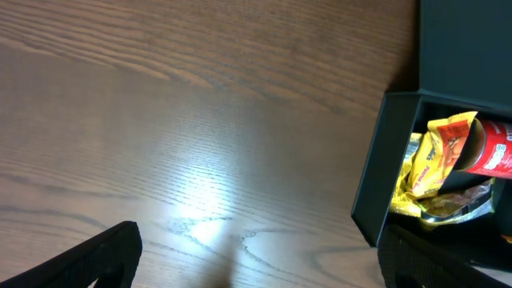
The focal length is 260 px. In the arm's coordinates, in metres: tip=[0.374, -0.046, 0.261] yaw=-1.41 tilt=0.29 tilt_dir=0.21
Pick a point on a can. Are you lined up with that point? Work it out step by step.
Can: at (486, 155)
Going straight down, the gripper lands at: (259, 135)
Gap right in the image: about 0.251 m
Gap up in the image: about -0.007 m
Image right, in the arm's axes = (cos(yaw), sin(yaw)) = (cos(-1.41), sin(-1.41)) = (0.160, -0.987)
Image up, in the arm's axes = (-sin(yaw), cos(yaw)) = (0.987, 0.160)
Move = gap right * image right + gap up * image up = 0.251 * (0.160, -0.987) + (-0.007) * (0.987, 0.160) = (0.033, -0.249) m
Target = tip + move = (0.374, -0.046) + (0.033, -0.249) = (0.407, -0.295) m
Distance to move = sqrt(0.033^2 + (-0.249)^2) = 0.251 m
Lined up (within 0.02 m)? 0.251 >= 0.02, so no
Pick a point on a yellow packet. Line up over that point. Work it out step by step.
Yellow packet: at (443, 141)
Going straight down, the gripper lands at: (259, 135)
Gap right in the image: about 0.219 m
Gap up in the image: about 0.005 m (as if seen from straight overhead; perspective puts the point's pixel below the landing spot)
Image right, in the arm's axes = (cos(yaw), sin(yaw)) = (cos(-1.41), sin(-1.41)) = (0.160, -0.987)
Image up, in the arm's axes = (-sin(yaw), cos(yaw)) = (0.987, 0.160)
Move = gap right * image right + gap up * image up = 0.219 * (0.160, -0.987) + 0.005 * (0.987, 0.160) = (0.040, -0.215) m
Target = tip + move = (0.374, -0.046) + (0.040, -0.215) = (0.414, -0.261) m
Distance to move = sqrt(0.040^2 + (-0.215)^2) = 0.219 m
Lined up before moving (within 0.02 m)? 0.219 >= 0.02, so no
